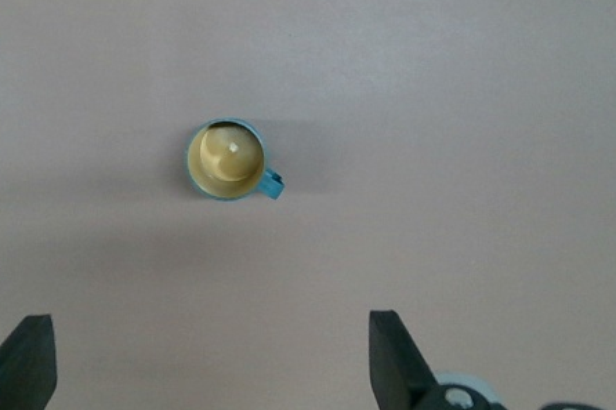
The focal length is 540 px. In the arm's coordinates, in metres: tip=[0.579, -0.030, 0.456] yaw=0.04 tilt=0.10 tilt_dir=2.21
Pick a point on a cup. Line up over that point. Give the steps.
Cup: pixel (227, 167)
Going straight down, the gripper lands at: (257, 169)
Gap right in the picture ~ -0.035 m
Gap up in the picture ~ 0.001 m
Picture right, in the arm's axes = (cos(yaw), sin(yaw)) = (cos(0.04), sin(0.04)) = (0.999, 0.040)
Picture up, in the arm's axes = (-sin(yaw), cos(yaw)) = (-0.040, 0.999)
Move = gap right * picture right + gap up * picture up = -0.035 * (0.999, 0.040) + 0.001 * (-0.040, 0.999) = (-0.035, 0.000) m
New position = tip + move = (0.579, -0.030) + (-0.035, 0.000) = (0.544, -0.030) m
Length of the move = sqrt((-0.035)**2 + 0.000**2) = 0.035 m
Already lined up (within 0.02 m)? 0.035 >= 0.02, so no
